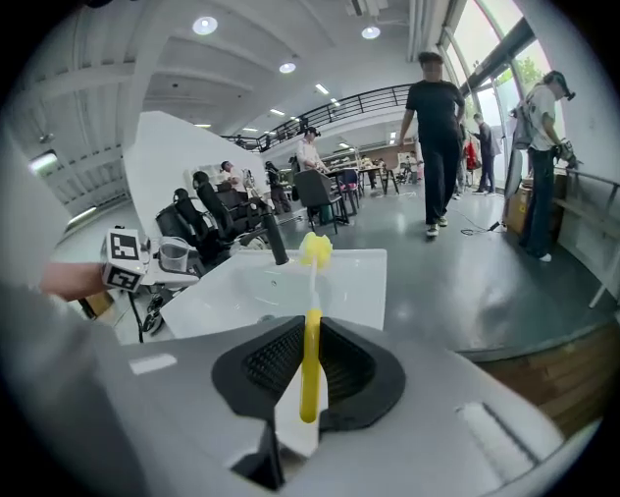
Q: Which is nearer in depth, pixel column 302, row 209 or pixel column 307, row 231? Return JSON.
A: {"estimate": "pixel column 307, row 231"}
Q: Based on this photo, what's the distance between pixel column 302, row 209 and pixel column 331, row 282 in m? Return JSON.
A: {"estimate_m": 3.88}
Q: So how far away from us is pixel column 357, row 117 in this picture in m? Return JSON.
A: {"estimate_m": 3.92}
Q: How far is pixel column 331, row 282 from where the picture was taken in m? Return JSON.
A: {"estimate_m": 0.32}
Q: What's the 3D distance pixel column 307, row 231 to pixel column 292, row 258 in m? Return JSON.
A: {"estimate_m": 1.80}
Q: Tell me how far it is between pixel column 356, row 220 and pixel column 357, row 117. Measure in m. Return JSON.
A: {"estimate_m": 4.53}
